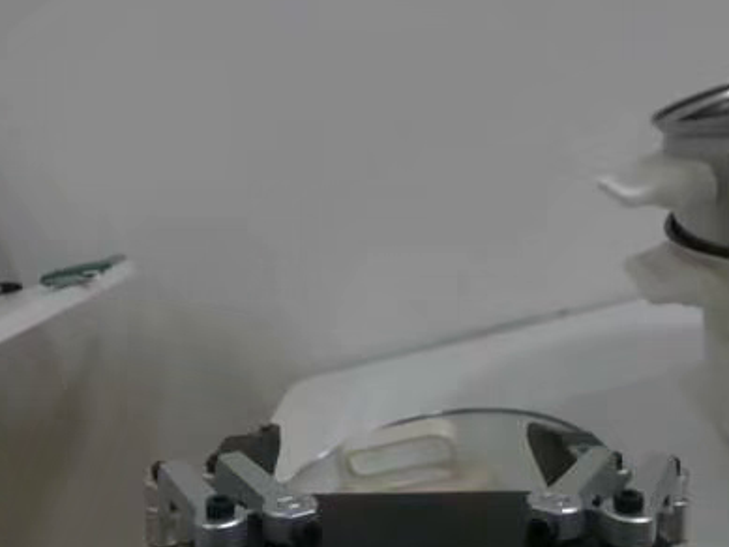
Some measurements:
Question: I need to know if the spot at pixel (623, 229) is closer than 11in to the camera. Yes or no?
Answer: no

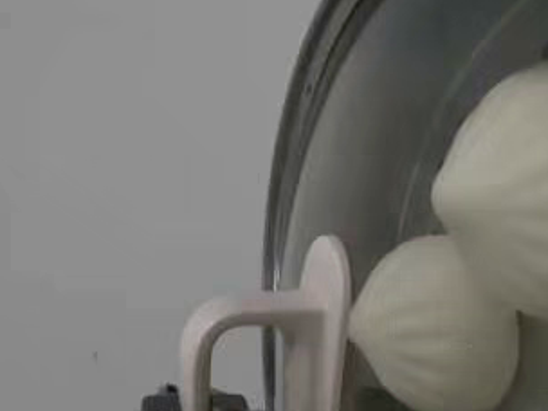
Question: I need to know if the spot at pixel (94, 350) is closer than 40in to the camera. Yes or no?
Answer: yes

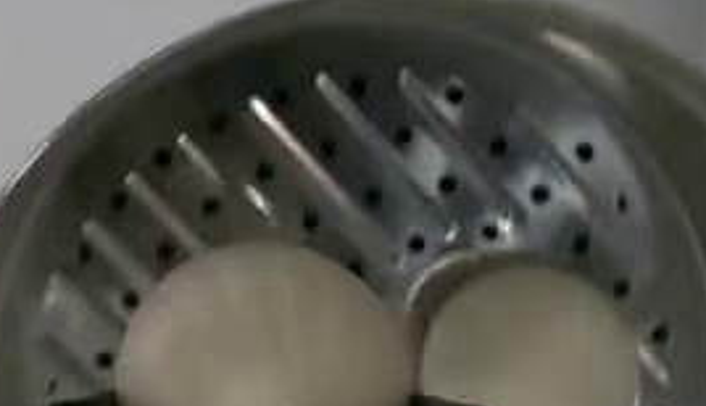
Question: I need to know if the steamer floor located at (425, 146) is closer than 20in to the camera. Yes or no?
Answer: yes

